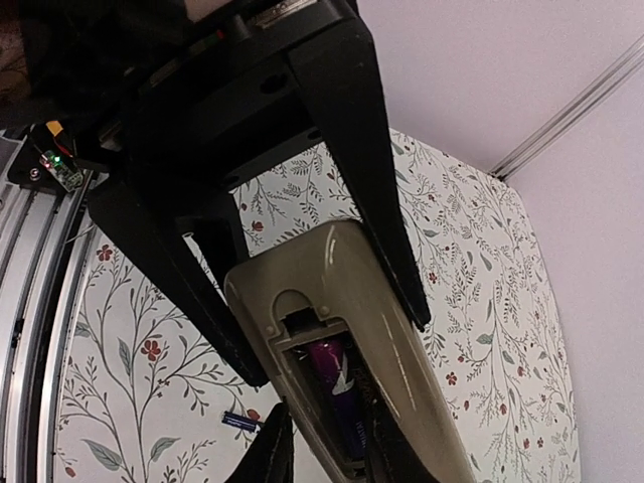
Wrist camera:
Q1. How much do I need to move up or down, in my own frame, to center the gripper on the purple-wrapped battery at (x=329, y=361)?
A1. 1.8 centimeters up

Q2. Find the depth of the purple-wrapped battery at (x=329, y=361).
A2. 9.0 centimeters

